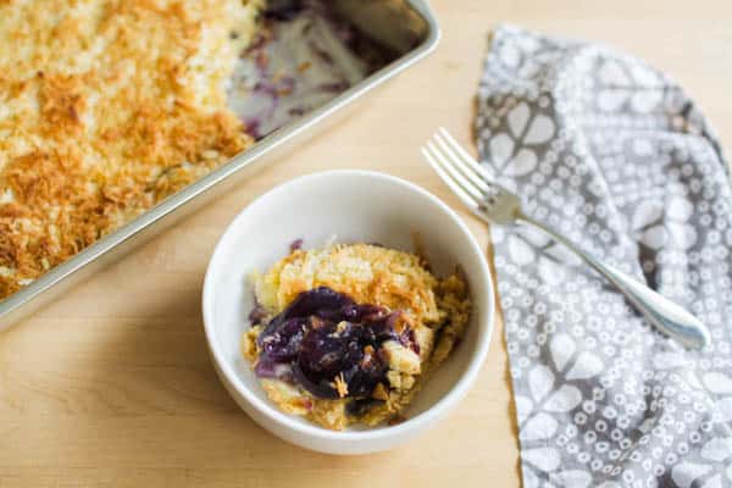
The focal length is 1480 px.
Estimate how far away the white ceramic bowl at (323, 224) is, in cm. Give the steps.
Opposite edges: (202, 311), (495, 311)
Real span ≈ 15.1 cm
Span in pixels = 495 − 202 = 293 px
Distance from the camera = focal length × real span ÷ span in pixels = 1480 × 15.1 ÷ 293 = 76.3 cm
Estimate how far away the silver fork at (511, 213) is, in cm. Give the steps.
Opposite edges: (424, 144), (695, 347)
Real span ≈ 18.7 cm
Span in pixels = √((695 − 424)² + (347 − 144)²) = 339 px
Distance from the camera = focal length × real span ÷ span in pixels = 1480 × 18.7 ÷ 339 = 81.6 cm
